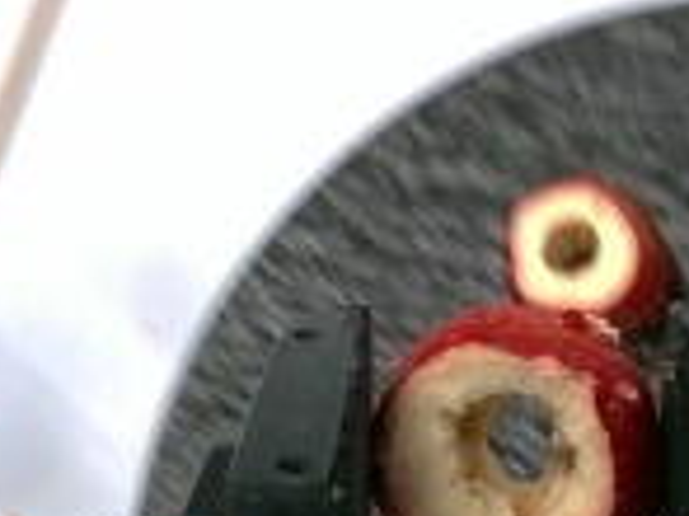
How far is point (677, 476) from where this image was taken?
0.09 m

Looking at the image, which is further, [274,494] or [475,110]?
[475,110]

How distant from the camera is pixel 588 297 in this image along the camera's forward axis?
0.18m

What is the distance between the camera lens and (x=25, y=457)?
278 millimetres

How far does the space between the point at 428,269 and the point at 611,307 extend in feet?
0.16

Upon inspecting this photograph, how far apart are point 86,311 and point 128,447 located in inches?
1.88

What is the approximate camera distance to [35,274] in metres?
0.31

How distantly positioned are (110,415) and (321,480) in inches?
8.11

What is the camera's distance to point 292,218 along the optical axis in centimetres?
23.0

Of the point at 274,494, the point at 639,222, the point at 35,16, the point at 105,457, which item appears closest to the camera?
the point at 274,494

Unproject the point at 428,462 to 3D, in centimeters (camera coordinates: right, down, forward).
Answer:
(0.7, 1.8, 8.8)

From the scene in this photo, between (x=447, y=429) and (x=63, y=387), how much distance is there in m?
0.21

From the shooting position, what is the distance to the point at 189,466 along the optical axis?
0.22 m

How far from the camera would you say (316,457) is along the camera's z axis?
0.246 ft

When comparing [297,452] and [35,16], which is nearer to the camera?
[297,452]

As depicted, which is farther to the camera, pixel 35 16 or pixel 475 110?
pixel 35 16

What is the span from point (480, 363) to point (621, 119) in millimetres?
128

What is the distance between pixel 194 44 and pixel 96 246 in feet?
0.22

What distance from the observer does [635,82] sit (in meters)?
0.20

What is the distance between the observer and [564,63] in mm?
210

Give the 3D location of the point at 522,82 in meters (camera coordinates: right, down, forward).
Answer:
(0.038, -0.037, 0.214)

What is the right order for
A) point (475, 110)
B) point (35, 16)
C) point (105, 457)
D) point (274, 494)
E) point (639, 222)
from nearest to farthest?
point (274, 494) < point (639, 222) < point (475, 110) < point (105, 457) < point (35, 16)

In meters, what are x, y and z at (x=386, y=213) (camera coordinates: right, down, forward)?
(0.010, -0.009, 0.222)
